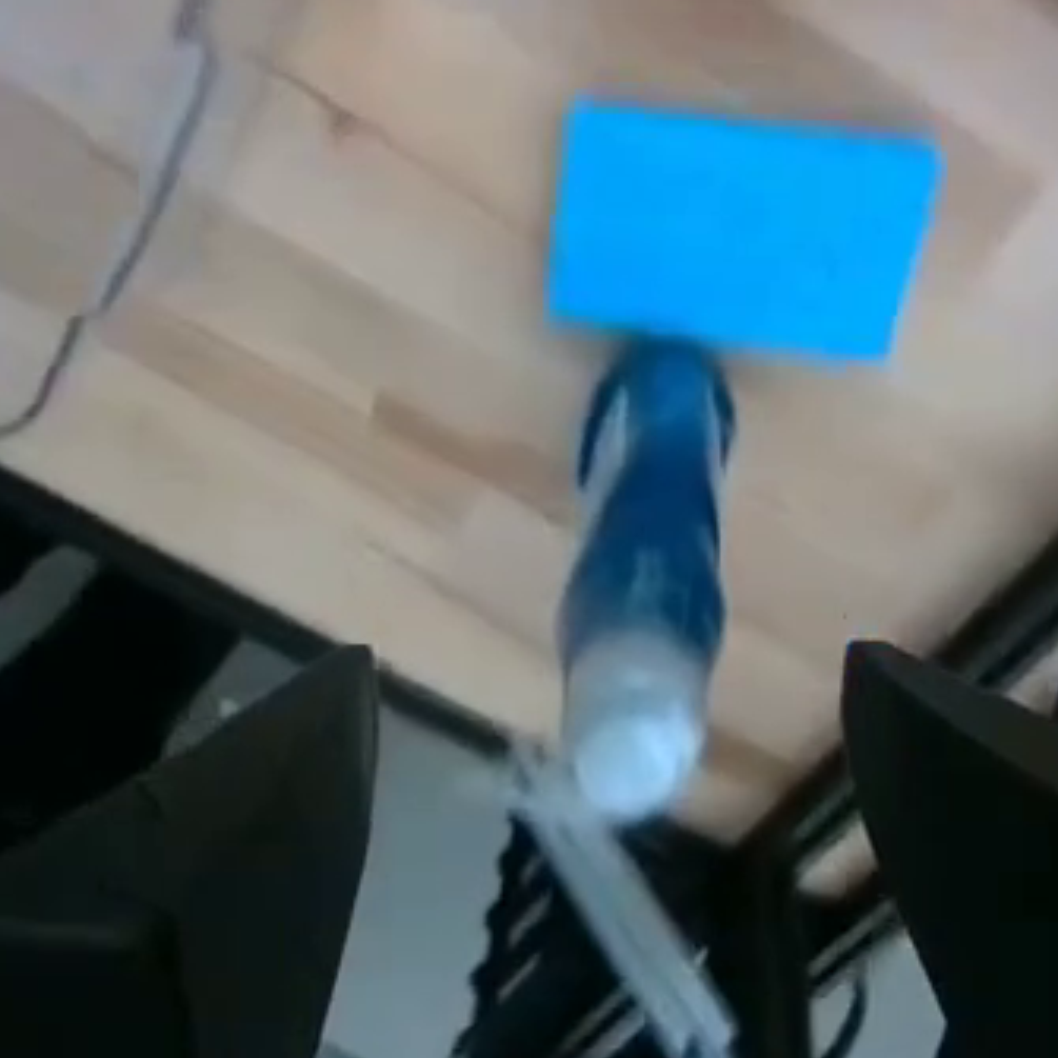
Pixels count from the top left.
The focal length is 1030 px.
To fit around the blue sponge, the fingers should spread 2.5in.
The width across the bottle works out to 1.4in.
